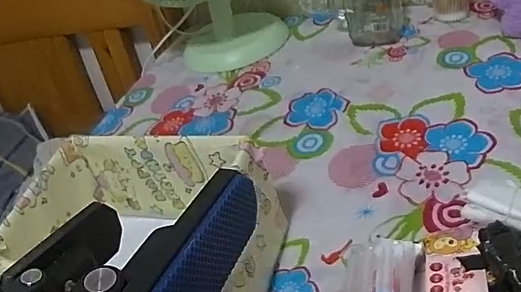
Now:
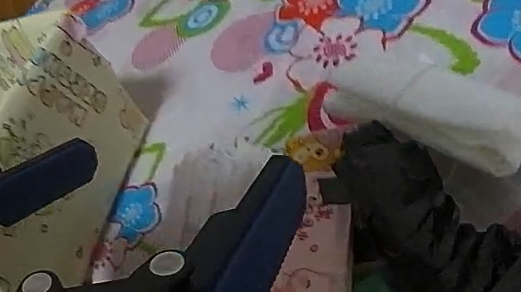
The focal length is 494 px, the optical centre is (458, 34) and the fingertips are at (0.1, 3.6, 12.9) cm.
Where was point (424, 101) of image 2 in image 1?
out of view
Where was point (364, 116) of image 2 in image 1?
[489, 218]
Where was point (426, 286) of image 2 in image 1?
out of view
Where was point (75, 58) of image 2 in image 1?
[254, 174]
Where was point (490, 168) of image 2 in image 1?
out of view
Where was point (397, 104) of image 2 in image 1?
[510, 210]
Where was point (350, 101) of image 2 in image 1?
[478, 209]
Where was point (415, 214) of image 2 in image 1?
out of view
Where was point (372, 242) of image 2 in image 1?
[506, 288]
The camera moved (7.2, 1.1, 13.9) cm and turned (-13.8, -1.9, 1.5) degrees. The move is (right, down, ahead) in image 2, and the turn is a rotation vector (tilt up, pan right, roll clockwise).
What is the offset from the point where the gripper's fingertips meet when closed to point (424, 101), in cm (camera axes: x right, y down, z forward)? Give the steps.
Match in image 1: out of view, so can't triangulate
Depth by eye ≈ 20.2 cm
Right of the camera = (x - centre x) * depth / focal length = (424 - 458) * 20.2 / 494 = -1.4 cm
Down from the camera = (y - centre y) * depth / focal length = (101 - 34) * 20.2 / 494 = 2.7 cm
Offset = (right, down, depth) - fingertips = (-1.4, 2.7, 20.2) - (0.1, 3.6, 12.9) = (-1.5, -0.9, 7.3) cm
Would the fingertips close on that exact spot? no
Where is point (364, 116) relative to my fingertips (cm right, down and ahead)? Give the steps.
Match in image 1: (489, 218)
Lens distortion: small
Without the rotation = (489, 218) rotated by (13.8, 1.9, -1.5) degrees = (506, 91)
Disparity in x = 506 - 364 = 142 px
Pixels from centre = 506 - 458 = 48 px
Depth = (focal length * move right - pixels from centre * move ahead) / disparity = (494 * 7.2 - 48 * 13.9) / 142 = (3556.8 - 667.2) / 142 = 2889.6 / 142 = 20.3 cm
Right of the camera ≈ -4.0 cm
Down from the camera ≈ 3.5 cm
Offset = (right, down, depth) - fingertips = (-4.0, 3.5, 20.3) - (0.1, 3.6, 12.9) = (-4.1, -0.1, 7.4) cm
Would the fingertips close on that exact spot? no
